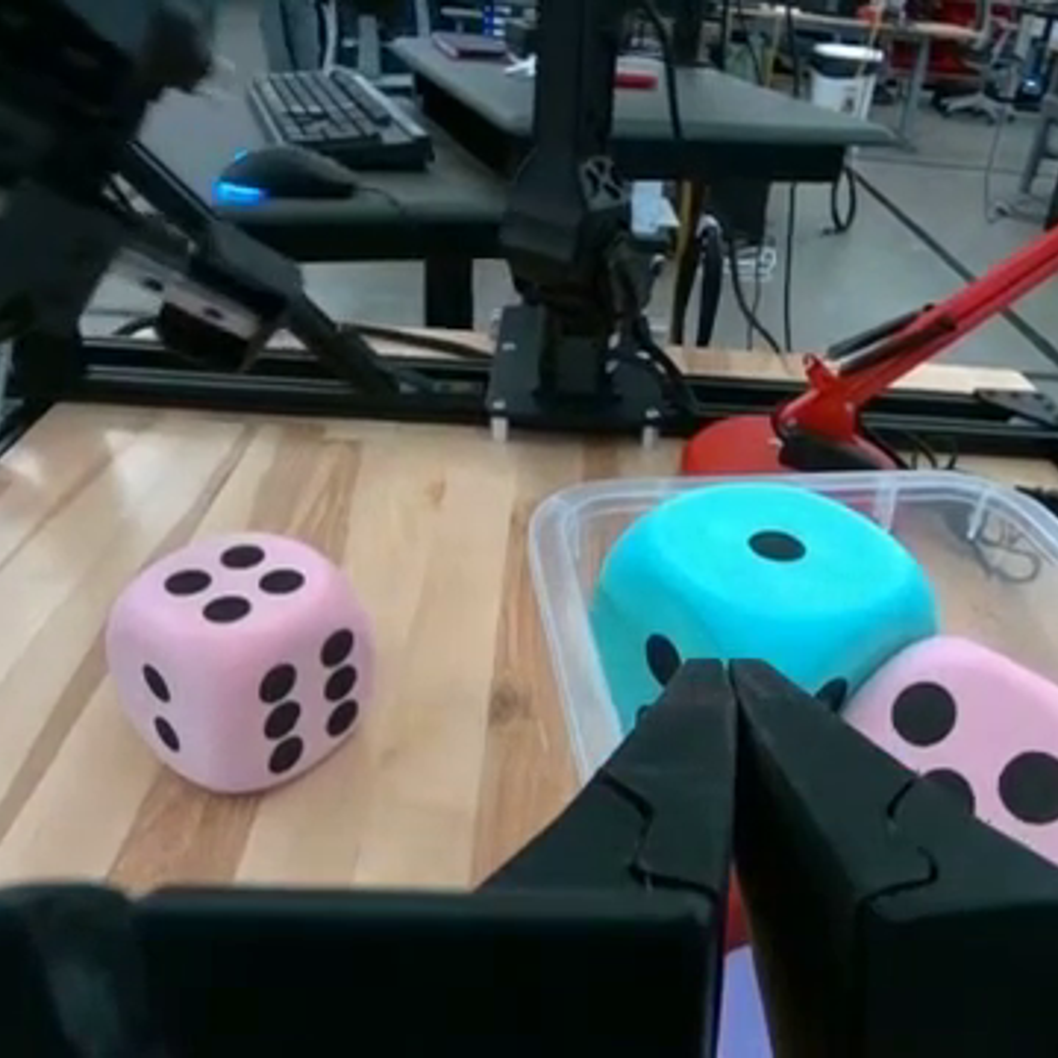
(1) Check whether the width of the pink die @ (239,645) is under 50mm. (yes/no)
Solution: No
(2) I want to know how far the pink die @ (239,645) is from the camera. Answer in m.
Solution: 0.353m
